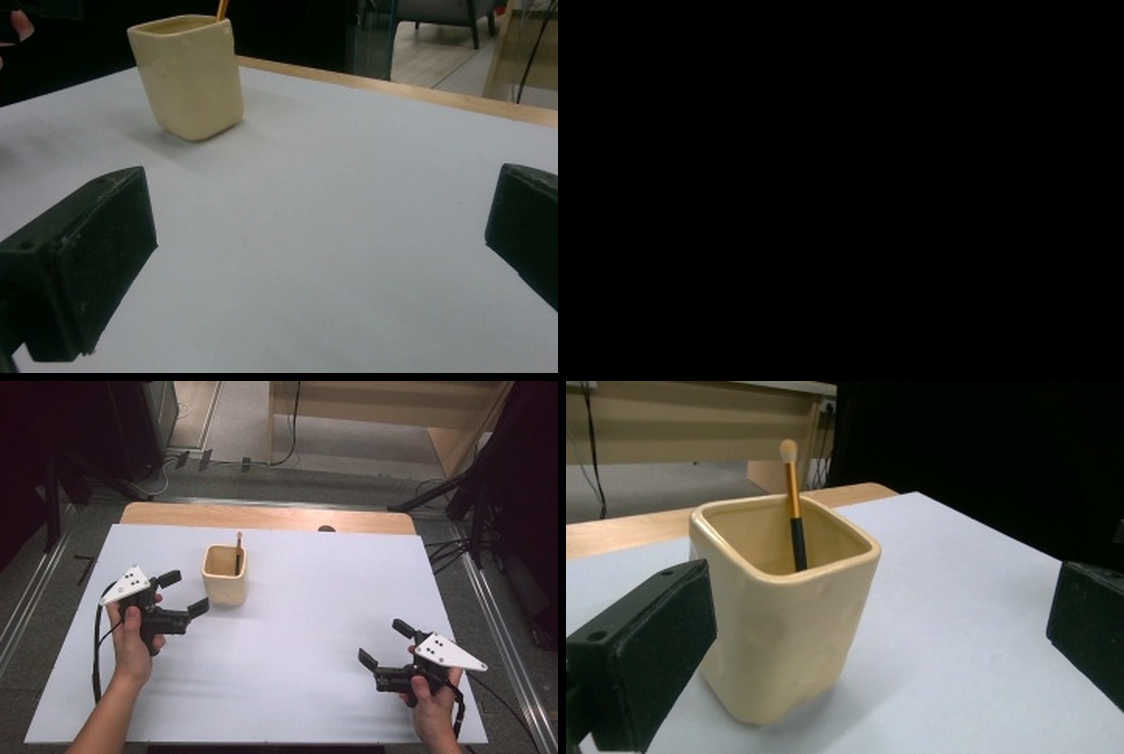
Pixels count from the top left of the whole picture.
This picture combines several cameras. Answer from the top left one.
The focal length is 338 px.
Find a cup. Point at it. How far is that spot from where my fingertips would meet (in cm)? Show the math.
Where the fingertips would meet: at (322, 206), depth ≈ 11.2 cm
Cup: at (189, 74), depth ≈ 32.0 cm
Ahead = object depth − fingertip depth = 32.0 − 11.2 = 20.8 cm
Right of the fingertips ≈ -10.9 cm
Down from the fingertips ≈ -11.3 cm
Straight-line distance = √(ahead² + right² + down²) = √(20.8² + (-10.9)² + (-11.3)²) = 26.1 cm
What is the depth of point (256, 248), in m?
0.235
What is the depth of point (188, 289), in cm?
21.1
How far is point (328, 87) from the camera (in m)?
0.480
